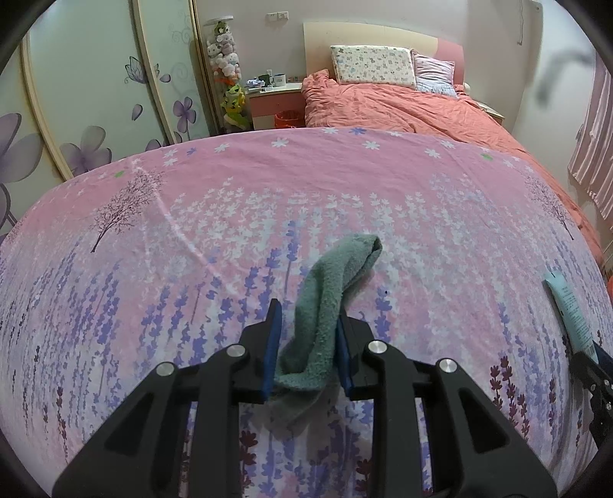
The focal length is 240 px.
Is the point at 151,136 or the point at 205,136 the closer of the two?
the point at 151,136

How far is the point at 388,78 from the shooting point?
1382mm

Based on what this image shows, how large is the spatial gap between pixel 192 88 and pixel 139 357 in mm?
2028

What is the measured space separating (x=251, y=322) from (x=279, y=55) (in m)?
2.15

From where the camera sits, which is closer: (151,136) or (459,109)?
(151,136)

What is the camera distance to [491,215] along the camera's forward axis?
17.3cm

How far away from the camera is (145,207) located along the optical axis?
0.20 m

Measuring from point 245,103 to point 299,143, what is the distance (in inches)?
72.24

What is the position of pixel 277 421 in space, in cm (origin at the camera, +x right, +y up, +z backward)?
(-1.3, -8.4, -9.3)

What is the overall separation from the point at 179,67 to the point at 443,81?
6.942ft

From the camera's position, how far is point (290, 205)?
0.19 m

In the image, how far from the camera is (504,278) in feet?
0.43

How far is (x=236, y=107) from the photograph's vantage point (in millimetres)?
1668

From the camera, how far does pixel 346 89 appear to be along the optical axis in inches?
50.31

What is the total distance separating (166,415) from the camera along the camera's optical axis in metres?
0.04

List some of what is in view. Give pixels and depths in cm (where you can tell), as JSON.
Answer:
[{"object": "grey-green sock", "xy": [337, 276], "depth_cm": 10.7}, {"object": "light blue tube", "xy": [567, 307]}, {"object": "pink flowered sheet", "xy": [192, 230], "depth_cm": 17.8}]

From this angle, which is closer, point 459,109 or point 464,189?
point 464,189

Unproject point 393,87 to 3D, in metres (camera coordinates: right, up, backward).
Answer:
(0.656, 1.208, -1.365)
